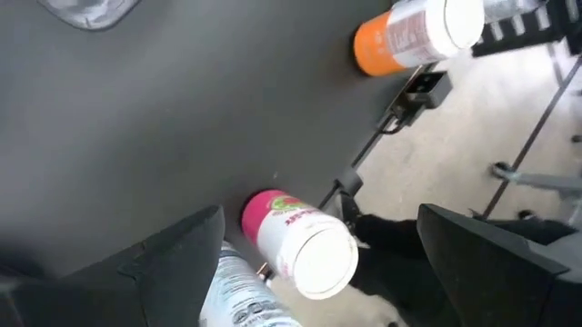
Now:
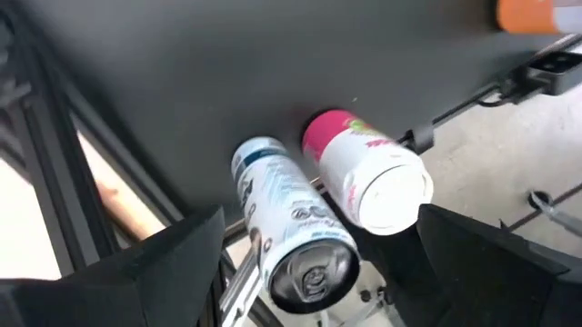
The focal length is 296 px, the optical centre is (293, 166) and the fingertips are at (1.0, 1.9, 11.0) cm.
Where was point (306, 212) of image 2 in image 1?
[244, 313]
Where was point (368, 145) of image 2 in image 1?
[287, 223]
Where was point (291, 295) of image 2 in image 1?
out of view
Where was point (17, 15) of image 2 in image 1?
out of view
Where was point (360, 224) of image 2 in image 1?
[303, 296]
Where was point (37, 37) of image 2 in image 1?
out of view
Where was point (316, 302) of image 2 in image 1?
out of view
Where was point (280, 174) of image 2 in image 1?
[221, 279]
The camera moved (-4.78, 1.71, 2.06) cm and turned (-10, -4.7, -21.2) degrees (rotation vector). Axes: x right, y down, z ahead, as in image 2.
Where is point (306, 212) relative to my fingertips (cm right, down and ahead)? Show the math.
Match in image 1: (244, 313)
Lens distortion: small
Without the rotation = (244, 313) rotated by (10, 4.7, 21.2) degrees = (234, 232)
Shift in x = 234 - 306 = -72 px
Pixels from centre = 234 - 293 = -59 px
Depth = (focal length * move right - pixels from centre * move ahead) / shift = (296 * (-4.78) - (-59) * 2.06) / (-72) = (-1414.88 - (-121.54)) / (-72) = -1293.34 / (-72) = 18.0 cm
Right of the camera = (x - centre x) * depth / focal length = (306 - 293) * 18.0 / 296 = 0.8 cm
Down from the camera = (y - centre y) * depth / focal length = (212 - 166) * 18.0 / 296 = 2.8 cm
Offset = (right, down, depth) - fingertips = (0.8, 2.8, 18.0) - (1.0, 1.9, 11.0) = (-0.2, 0.9, 7.0) cm
Between the fingers? no
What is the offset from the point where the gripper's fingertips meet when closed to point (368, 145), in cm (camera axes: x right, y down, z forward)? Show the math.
Match in image 1: (287, 223)
Lens distortion: small
Without the rotation = (287, 223) rotated by (10, 4.7, 21.2) degrees = (300, 170)
Shift in x = 300 - 368 = -68 px
Pixels from centre = 300 - 293 = 7 px
Depth = (focal length * move right - pixels from centre * move ahead) / shift = (296 * (-4.78) - 7 * 2.06) / (-68) = (-1414.88 - 14.42) / (-68) = -1429.3 / (-68) = 21.0 cm
Right of the camera = (x - centre x) * depth / focal length = (368 - 293) * 21.0 / 296 = 5.3 cm
Down from the camera = (y - centre y) * depth / focal length = (145 - 166) * 21.0 / 296 = -1.5 cm
Offset = (right, down, depth) - fingertips = (5.3, -1.5, 21.0) - (1.0, 1.9, 11.0) = (4.3, -3.4, 10.0) cm
Between the fingers? no
